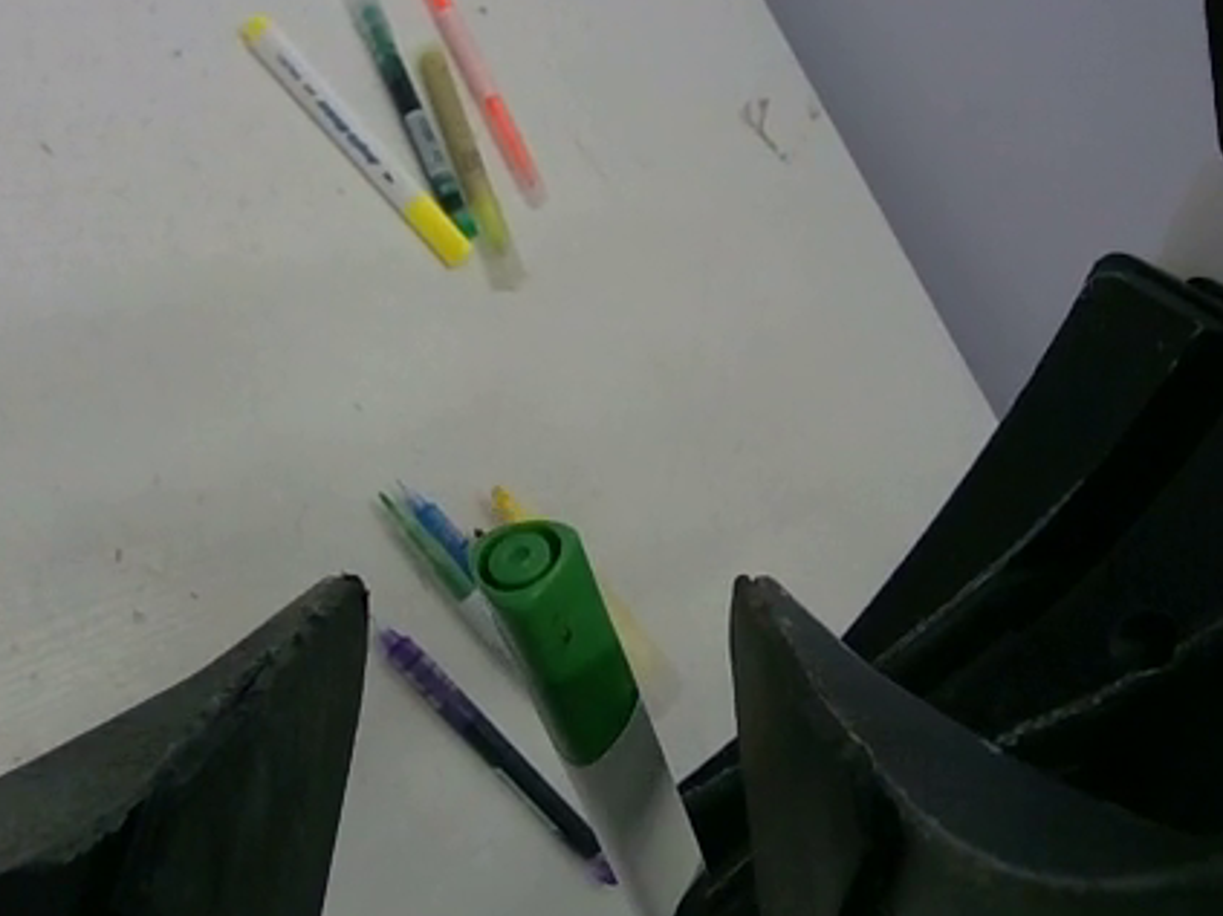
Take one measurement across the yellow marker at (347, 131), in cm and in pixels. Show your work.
Real span ≈ 12.2 cm
Edges: (247, 21), (462, 259)
Span in the image = √((462 − 247)² + (259 − 21)²) = 321 px
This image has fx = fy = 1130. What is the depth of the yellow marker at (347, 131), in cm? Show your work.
Distance from the camera = focal length × real span / span in the image = 1130 × 12.2 / 321 = 42.9 cm
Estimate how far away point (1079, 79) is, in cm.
70.7
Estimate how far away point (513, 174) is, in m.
0.508
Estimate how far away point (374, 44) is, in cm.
47.9
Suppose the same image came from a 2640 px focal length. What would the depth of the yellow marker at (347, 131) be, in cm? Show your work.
Distance from the camera = focal length × real span / span in the image = 2640 × 12.2 / 321 = 100.3 cm
